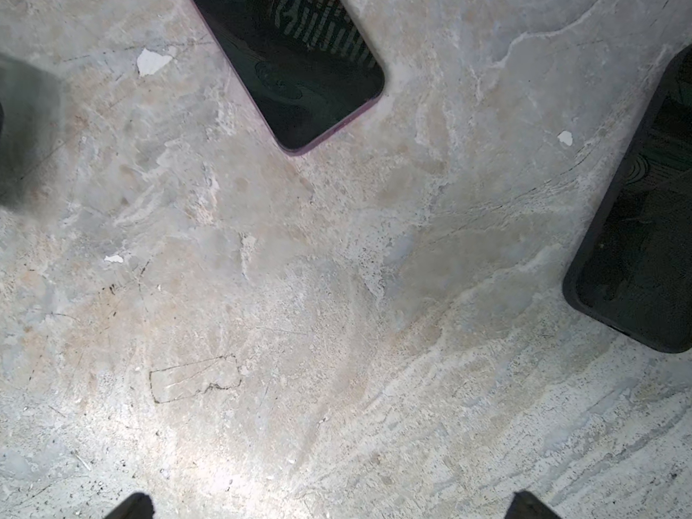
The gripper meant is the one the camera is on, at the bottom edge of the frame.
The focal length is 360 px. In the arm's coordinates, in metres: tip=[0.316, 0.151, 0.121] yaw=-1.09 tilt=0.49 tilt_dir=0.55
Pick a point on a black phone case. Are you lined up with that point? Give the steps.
Black phone case: pixel (640, 137)
Going straight down, the gripper lands at: (329, 405)
Offset right in the picture ≈ 0.174 m
Offset up in the picture ≈ 0.143 m
Picture right, in the arm's axes = (cos(yaw), sin(yaw)) = (cos(-1.09), sin(-1.09)) = (0.462, -0.887)
Picture up, in the arm's axes = (-sin(yaw), cos(yaw)) = (0.887, 0.462)
Move = offset right · picture right + offset up · picture up = 0.174 · (0.462, -0.887) + 0.143 · (0.887, 0.462) = (0.207, -0.088) m
New position = tip + move = (0.316, 0.151) + (0.207, -0.088) = (0.523, 0.063) m
Length of the move = √(0.207² + (-0.088)²) = 0.225 m
Lined up (within 0.02 m)? 0.225 ≥ 0.02, so no
